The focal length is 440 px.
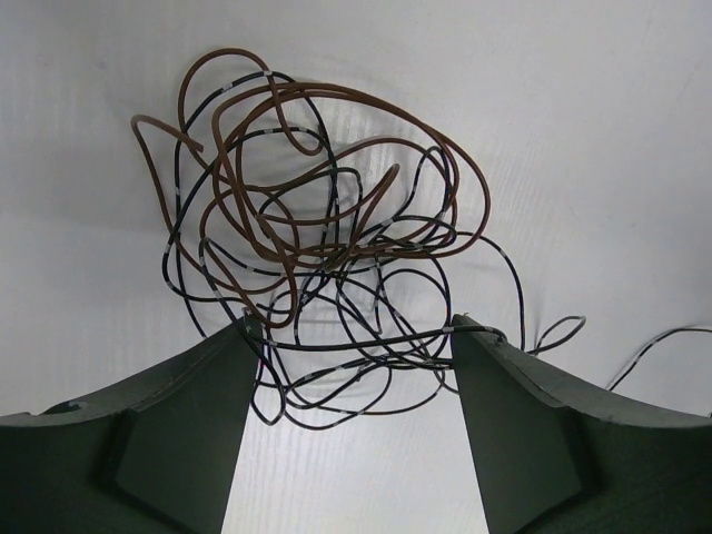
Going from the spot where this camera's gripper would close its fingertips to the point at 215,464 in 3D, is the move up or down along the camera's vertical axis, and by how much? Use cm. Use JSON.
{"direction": "down", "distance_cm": 2.9}

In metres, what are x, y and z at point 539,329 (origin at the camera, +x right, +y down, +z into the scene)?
(0.092, 0.028, 0.221)

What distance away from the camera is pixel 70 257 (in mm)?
151

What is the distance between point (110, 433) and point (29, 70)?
0.12 metres

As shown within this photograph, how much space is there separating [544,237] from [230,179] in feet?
0.46

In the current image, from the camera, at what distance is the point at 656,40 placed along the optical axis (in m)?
0.18

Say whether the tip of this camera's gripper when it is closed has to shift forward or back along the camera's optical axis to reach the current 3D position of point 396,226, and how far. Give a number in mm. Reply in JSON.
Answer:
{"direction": "forward", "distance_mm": 30}

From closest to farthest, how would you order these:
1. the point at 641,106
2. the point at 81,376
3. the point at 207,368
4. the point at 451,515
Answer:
the point at 207,368 < the point at 81,376 < the point at 641,106 < the point at 451,515

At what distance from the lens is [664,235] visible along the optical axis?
0.725 ft

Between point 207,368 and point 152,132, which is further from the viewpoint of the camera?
point 152,132

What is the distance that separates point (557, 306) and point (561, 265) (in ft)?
0.07

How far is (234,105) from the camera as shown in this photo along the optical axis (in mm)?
148

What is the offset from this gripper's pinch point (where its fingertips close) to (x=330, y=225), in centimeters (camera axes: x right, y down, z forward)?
(-0.9, -3.6, 2.3)

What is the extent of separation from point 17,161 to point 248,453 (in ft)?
0.48

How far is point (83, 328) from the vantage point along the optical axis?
16.1 cm

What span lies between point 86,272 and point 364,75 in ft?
0.40

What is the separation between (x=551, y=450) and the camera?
73 millimetres

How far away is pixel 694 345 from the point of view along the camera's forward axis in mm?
258

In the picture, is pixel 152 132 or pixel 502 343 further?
pixel 152 132

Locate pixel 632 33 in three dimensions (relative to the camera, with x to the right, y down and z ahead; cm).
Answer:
(11.3, -9.9, 17.8)

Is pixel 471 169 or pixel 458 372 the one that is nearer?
pixel 458 372

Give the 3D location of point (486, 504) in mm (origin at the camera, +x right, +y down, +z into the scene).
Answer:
(33, 59, 111)

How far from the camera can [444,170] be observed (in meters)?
0.18

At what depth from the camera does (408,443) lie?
0.23 m

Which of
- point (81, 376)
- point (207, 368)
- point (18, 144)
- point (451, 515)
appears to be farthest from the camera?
point (451, 515)

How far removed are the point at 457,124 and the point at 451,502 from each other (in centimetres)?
20.7

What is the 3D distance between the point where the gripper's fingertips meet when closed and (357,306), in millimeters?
39
